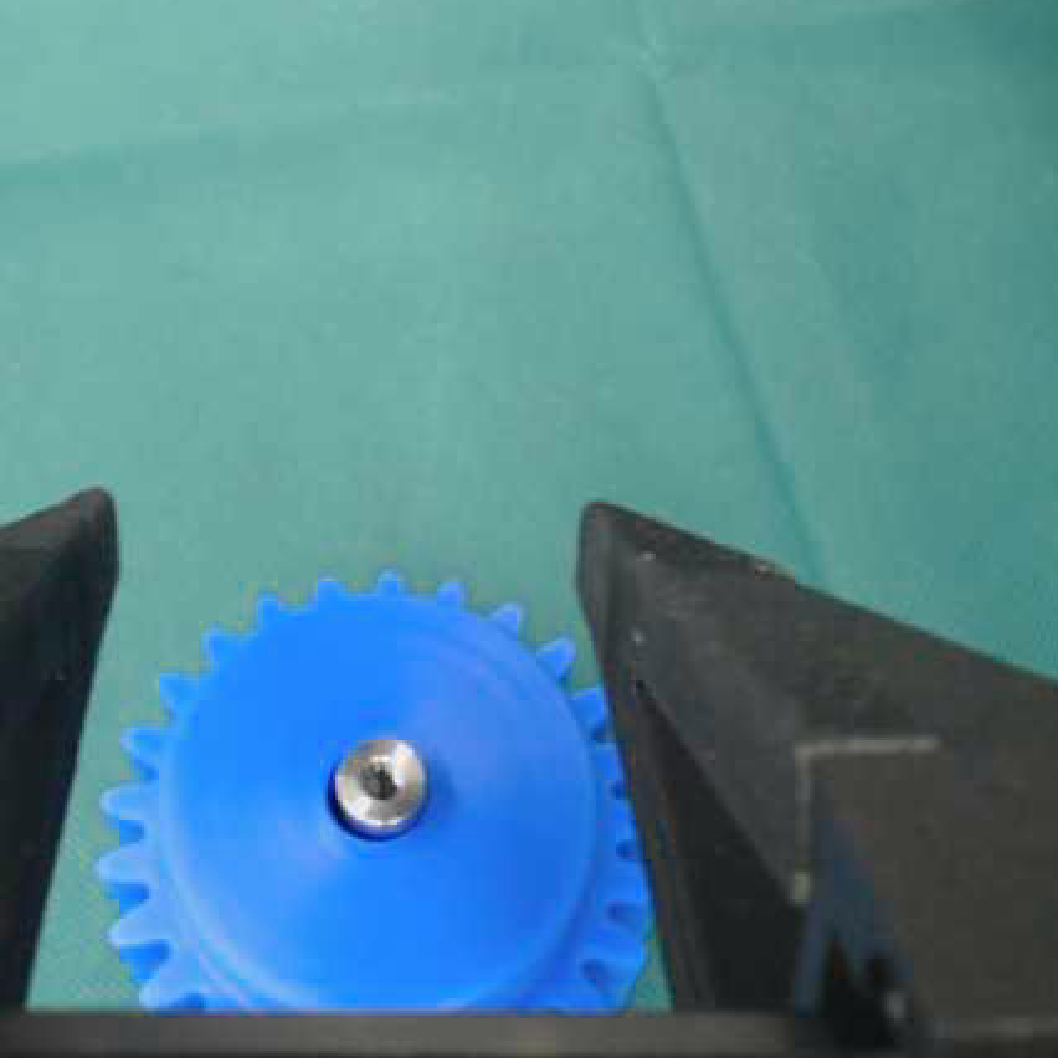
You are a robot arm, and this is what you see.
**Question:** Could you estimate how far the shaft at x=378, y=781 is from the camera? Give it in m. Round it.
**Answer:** I'd say 0.21 meters.

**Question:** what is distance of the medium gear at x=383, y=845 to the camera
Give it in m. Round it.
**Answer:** 0.21 meters, roughly.

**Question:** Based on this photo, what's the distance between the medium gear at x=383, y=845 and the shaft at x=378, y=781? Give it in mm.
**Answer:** I get 8 millimeters.

